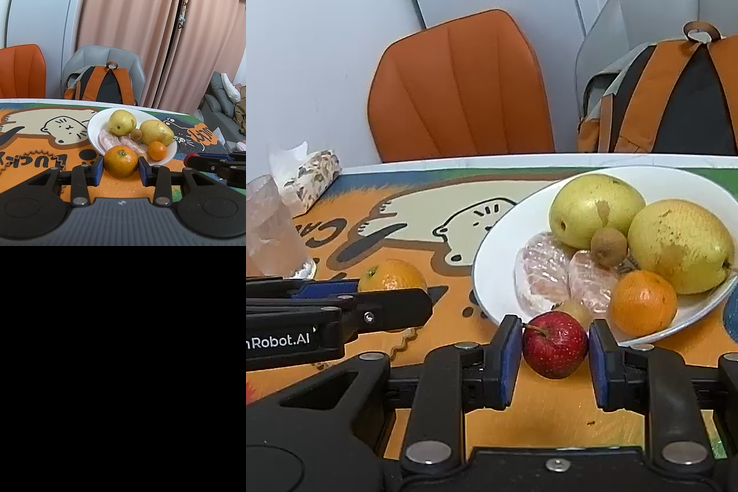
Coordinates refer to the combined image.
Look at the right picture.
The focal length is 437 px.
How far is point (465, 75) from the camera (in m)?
1.091
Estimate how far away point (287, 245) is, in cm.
41.9
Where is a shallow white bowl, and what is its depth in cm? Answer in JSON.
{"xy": [721, 199], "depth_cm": 32.6}
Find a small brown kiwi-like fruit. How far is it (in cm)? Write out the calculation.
Position in the image: (608, 246)
Endpoints: (593, 233), (621, 262)
Size in the image = sqrt((621 - 593)^2 + (262 - 233)^2) = 40 px
Physical size: about 2.9 cm
Depth = focal length * physical size / size in the image = 437 * 2.9 / 40 = 31.7 cm
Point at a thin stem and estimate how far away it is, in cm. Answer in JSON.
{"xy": [543, 332], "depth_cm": 13.6}
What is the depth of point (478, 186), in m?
0.533
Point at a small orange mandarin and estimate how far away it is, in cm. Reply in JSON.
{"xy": [643, 302], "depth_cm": 25.1}
